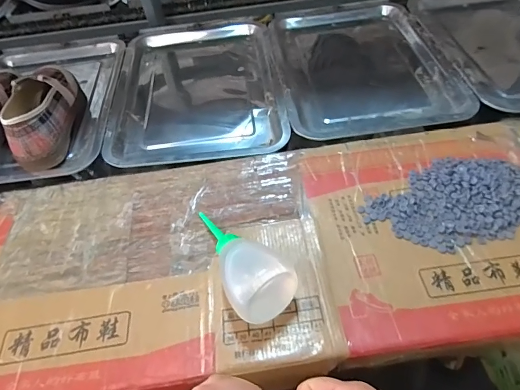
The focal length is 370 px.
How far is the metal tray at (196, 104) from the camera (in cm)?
62.2
